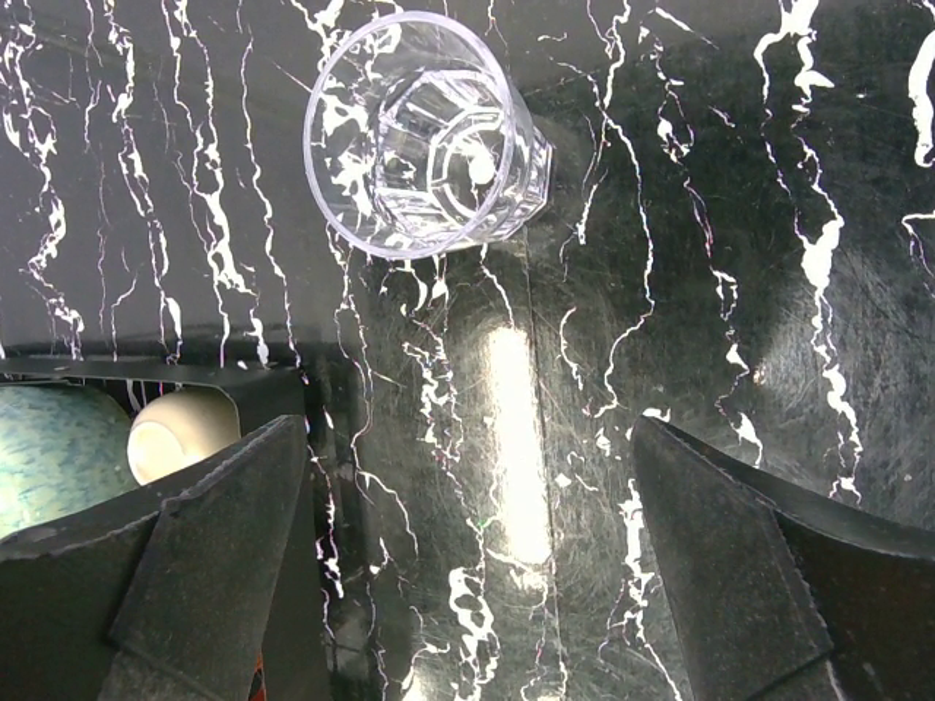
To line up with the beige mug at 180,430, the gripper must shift left.
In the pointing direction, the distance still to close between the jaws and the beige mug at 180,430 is 7.4 centimeters.
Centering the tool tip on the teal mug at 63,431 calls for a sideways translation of 22.9 centimeters left.
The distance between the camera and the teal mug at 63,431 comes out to 31.9 centimeters.
